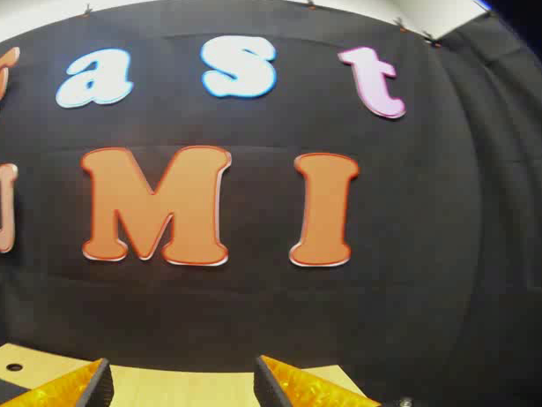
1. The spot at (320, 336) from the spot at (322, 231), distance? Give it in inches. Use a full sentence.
The spot at (320, 336) and the spot at (322, 231) are 14.2 inches apart.
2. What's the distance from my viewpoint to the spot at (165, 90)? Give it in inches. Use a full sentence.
Looking through the camera, the spot at (165, 90) is about 28.6 inches away.
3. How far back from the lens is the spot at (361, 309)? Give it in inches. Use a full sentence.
The spot at (361, 309) appears at a camera distance of 31.4 inches.
